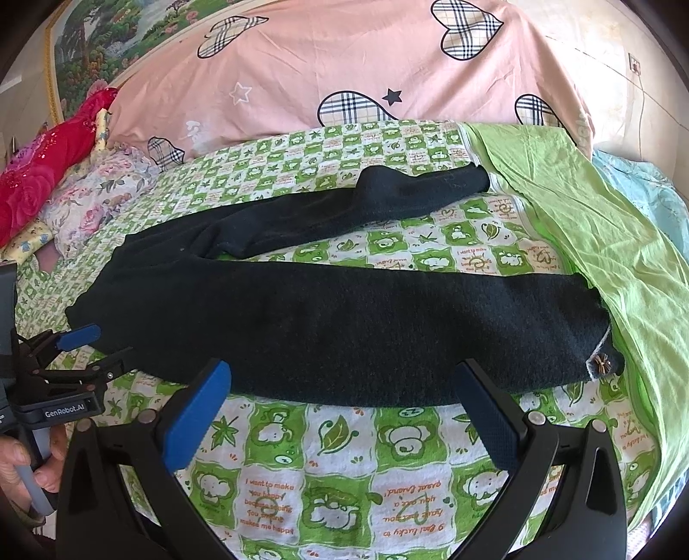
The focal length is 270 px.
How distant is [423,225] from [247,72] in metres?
0.563

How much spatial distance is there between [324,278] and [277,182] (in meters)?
0.312

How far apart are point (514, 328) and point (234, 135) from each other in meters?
0.695

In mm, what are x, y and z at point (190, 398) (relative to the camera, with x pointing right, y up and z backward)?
(-52, -40, -74)

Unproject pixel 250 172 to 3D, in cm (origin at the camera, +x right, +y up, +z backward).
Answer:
(-19.2, 23.4, -49.7)

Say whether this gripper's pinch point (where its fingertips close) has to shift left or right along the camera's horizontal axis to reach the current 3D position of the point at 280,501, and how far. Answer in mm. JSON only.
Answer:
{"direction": "left", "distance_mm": 36}

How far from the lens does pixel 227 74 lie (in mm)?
445

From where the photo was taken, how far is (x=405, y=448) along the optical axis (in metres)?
0.124

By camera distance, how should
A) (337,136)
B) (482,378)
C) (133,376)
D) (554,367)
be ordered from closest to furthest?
(482,378)
(554,367)
(133,376)
(337,136)

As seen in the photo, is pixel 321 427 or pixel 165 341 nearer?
pixel 321 427

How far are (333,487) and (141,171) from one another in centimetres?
93.6

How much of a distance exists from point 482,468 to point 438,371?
6.7cm

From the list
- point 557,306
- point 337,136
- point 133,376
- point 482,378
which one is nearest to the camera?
point 482,378

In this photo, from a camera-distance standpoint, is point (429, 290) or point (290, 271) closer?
point (429, 290)

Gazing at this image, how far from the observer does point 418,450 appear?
4.75 inches

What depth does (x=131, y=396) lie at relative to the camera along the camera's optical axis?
0.604ft

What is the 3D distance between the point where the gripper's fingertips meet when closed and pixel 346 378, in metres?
0.036

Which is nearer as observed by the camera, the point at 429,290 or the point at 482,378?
the point at 482,378

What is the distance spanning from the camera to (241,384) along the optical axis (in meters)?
0.170

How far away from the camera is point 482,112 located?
47.0 centimetres

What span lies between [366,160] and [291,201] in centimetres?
16.7

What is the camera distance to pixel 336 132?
0.508 metres

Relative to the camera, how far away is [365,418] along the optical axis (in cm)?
14.4

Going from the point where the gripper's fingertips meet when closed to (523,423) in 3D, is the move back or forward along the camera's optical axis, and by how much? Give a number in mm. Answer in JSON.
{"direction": "back", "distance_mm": 70}

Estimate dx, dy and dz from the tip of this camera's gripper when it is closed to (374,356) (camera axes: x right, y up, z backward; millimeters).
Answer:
(20, -10, -35)

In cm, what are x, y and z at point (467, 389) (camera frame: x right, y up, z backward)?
(5.0, -4.2, -9.1)

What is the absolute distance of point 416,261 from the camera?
24.1 cm
